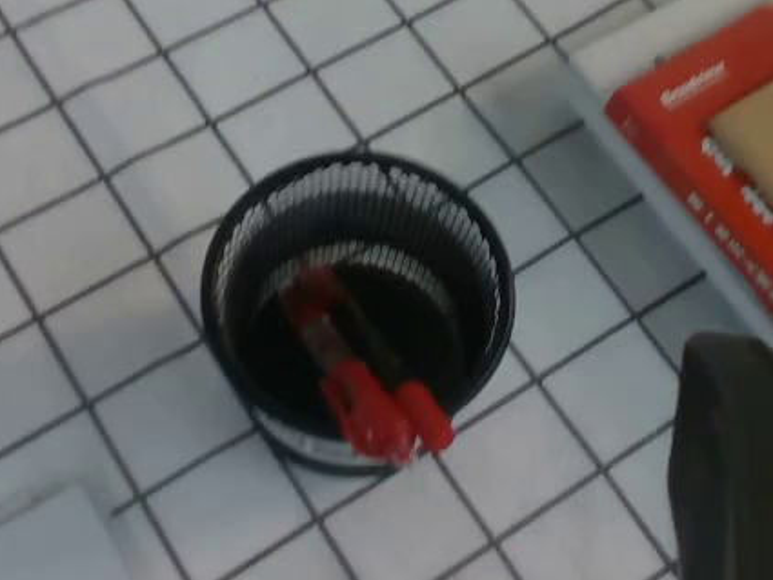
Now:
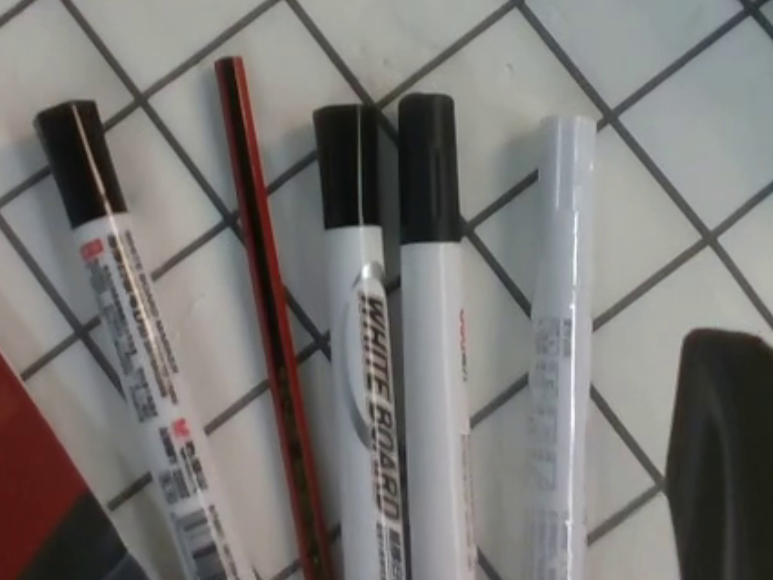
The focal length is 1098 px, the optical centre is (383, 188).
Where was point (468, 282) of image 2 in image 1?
out of view
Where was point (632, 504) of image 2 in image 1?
out of view
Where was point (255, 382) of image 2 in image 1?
out of view
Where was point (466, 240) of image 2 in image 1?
out of view
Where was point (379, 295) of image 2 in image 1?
out of view
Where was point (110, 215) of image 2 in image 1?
out of view
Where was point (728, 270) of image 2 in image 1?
out of view
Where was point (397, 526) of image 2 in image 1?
out of view
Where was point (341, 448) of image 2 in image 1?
out of view
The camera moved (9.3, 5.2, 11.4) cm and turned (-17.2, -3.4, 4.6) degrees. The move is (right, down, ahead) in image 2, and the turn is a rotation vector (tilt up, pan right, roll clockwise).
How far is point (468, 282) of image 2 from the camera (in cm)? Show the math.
In image 1: out of view, so can't triangulate
Estimated depth ≈ 28.2 cm
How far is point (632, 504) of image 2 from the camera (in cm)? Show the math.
In image 1: out of view, so can't triangulate
Estimated depth ≈ 27.2 cm
